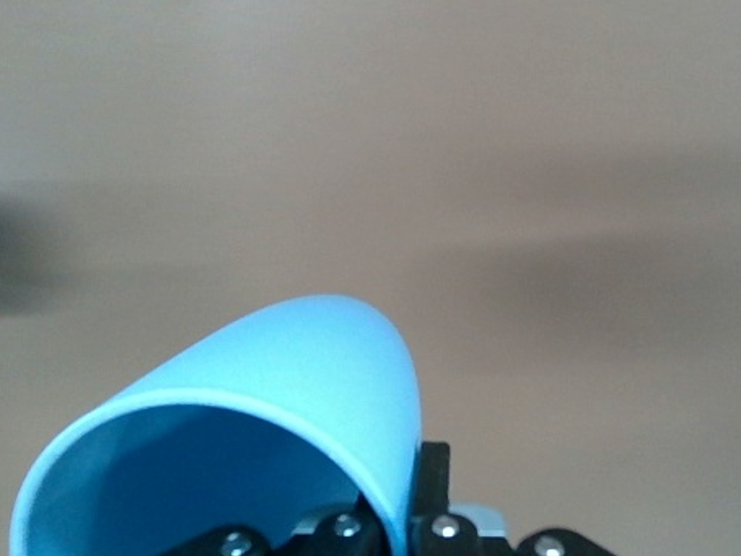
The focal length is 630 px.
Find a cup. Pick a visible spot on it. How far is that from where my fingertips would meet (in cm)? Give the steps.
Where the fingertips would meet: pixel (415, 481), depth ≈ 16.4 cm
Cup: pixel (284, 416), depth ≈ 11.5 cm
Forward = object depth - fingertip depth = 11.5 - 16.4 = -4.9 cm
Right of the fingertips ≈ -2.1 cm
Down from the fingertips ≈ -3.0 cm
Distance = √(forward² + right² + down²) = √((-4.9)² + (-2.1)² + (-3.0)²) = 6.1 cm
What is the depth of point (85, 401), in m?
0.433
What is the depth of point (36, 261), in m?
0.402
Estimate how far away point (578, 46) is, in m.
0.369
